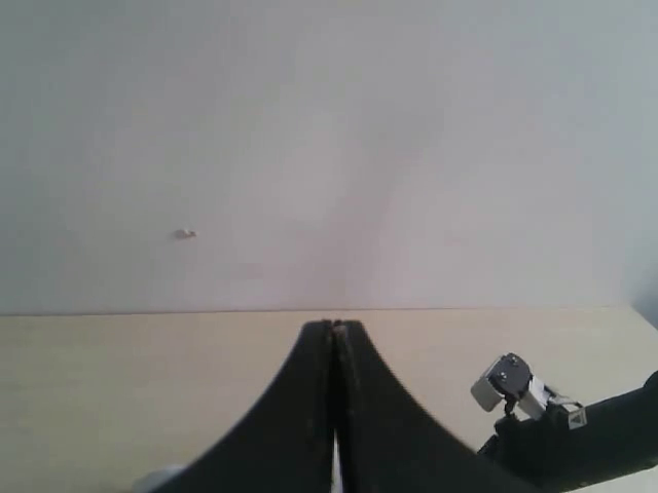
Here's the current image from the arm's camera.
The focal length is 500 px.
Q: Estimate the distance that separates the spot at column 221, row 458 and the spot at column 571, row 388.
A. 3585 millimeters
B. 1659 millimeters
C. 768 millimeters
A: C
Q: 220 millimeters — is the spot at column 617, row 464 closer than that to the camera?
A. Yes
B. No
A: B
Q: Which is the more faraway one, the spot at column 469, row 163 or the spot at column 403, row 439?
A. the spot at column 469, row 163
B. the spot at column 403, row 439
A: A
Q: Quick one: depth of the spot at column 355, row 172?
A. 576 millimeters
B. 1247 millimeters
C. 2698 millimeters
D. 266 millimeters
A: A
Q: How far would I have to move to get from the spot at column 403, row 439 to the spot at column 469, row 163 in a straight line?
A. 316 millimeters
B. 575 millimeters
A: B
